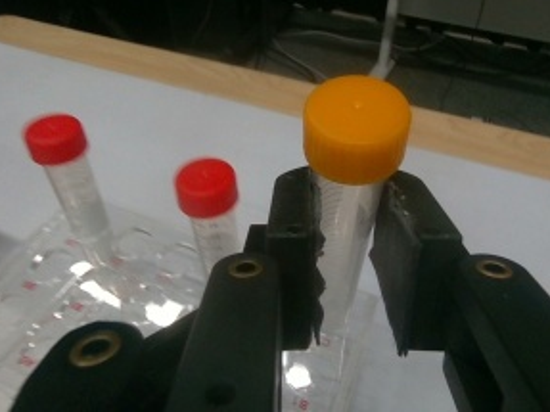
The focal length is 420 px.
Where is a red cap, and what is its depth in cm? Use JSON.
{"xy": [204, 177], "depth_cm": 13.9}
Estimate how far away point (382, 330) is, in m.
0.237
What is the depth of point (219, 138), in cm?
36.3
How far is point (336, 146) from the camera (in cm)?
6.3
